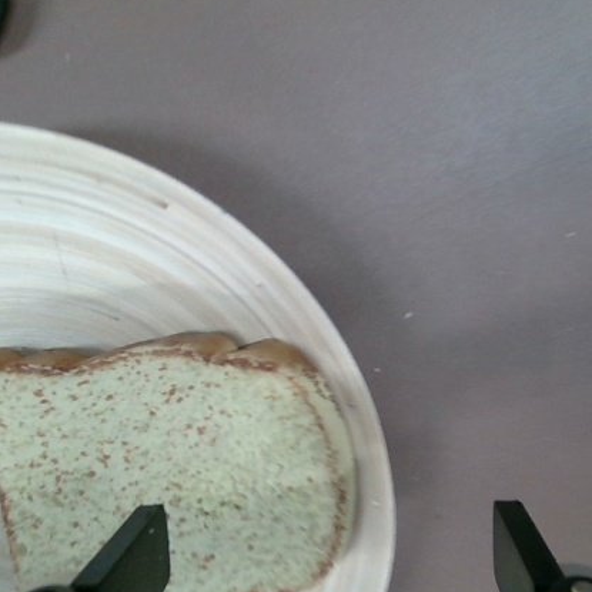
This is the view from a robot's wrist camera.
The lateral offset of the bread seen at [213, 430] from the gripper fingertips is 47 millimeters to the left.
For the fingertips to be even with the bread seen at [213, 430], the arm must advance 47 millimeters.
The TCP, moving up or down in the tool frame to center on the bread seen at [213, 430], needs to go 10 millimeters up.
